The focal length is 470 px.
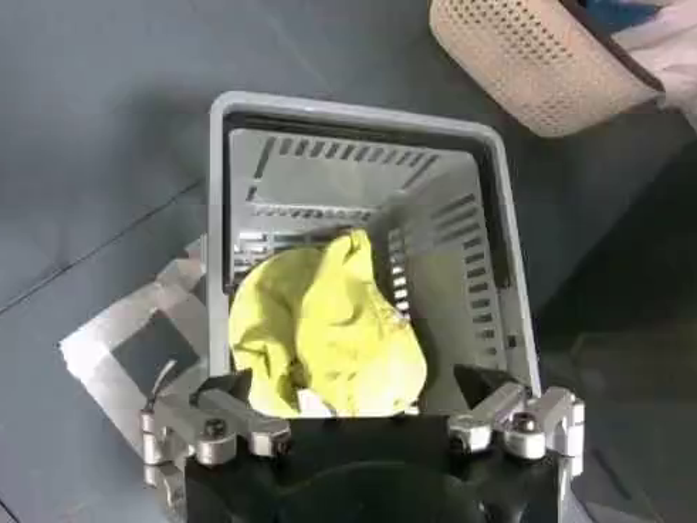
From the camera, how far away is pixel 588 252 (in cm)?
82.9

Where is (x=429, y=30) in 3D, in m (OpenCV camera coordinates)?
(0.142, -0.408, 0.834)

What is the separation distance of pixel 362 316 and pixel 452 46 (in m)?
0.557

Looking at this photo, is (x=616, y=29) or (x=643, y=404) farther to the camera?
(x=616, y=29)

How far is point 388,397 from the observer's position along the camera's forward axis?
1.572ft

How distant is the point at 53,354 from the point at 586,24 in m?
0.769

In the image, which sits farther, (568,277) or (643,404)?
(568,277)

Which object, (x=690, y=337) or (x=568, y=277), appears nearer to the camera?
(x=690, y=337)

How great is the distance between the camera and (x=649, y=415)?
50.6cm

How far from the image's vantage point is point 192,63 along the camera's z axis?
65.4 cm

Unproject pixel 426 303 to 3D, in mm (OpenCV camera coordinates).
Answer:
(94, 51, 573)

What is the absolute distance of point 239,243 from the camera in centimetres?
61.6

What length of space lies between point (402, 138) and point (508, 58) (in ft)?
1.285

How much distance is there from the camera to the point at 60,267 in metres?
0.533

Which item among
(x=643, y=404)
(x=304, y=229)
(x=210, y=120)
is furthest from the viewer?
(x=304, y=229)

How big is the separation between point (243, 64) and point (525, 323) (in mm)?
528

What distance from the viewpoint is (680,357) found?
0.472 meters

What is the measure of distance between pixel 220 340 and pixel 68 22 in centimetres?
52.2

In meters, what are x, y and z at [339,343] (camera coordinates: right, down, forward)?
(-0.009, 0.084, 0.481)

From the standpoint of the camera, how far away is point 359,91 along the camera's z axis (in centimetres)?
74.8

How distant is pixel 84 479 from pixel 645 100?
0.863m

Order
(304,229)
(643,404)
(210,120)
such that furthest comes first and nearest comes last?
(304,229) → (643,404) → (210,120)

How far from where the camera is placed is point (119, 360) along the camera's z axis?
53.3 cm
